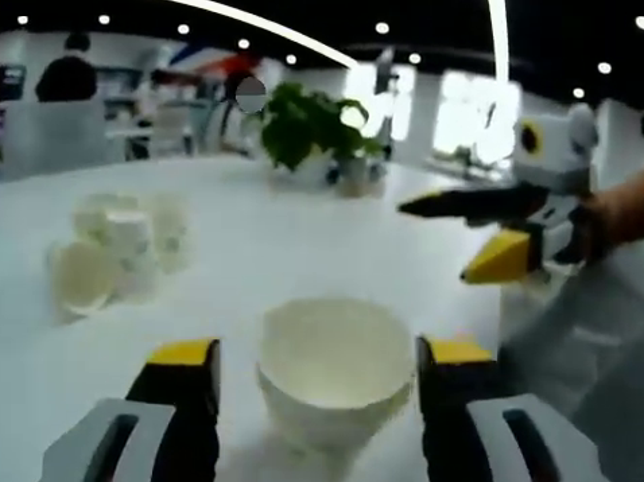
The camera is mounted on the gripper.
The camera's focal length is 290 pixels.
Question: Is it more than 0.7 meters from the camera to the spot at pixel (236, 160)?
[A] No [B] Yes
Answer: [B] Yes

Question: What's the camera's distance to the spot at pixel (507, 107)?
[A] 4.0 meters [B] 2.1 meters [C] 2.9 meters [D] 5.7 meters
Answer: [A] 4.0 meters

Question: Work out how far the spot at pixel (236, 160) is from the spot at pixel (478, 77).
[A] 5.3 meters [B] 2.5 meters
Answer: [A] 5.3 meters

Question: Estimate the camera's range to the spot at pixel (478, 77).
[A] 18.0 meters [B] 4.2 meters [C] 8.7 meters [D] 37.2 meters
Answer: [B] 4.2 meters

Question: I need to know which is nearer the camera, the spot at pixel (287, 93) or the spot at pixel (135, 107).
[A] the spot at pixel (135, 107) [B] the spot at pixel (287, 93)
Answer: [B] the spot at pixel (287, 93)

